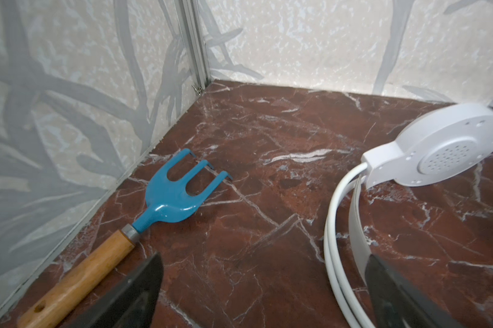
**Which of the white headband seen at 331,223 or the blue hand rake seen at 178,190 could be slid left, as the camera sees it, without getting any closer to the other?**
the blue hand rake

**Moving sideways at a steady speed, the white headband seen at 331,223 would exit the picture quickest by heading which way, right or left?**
right

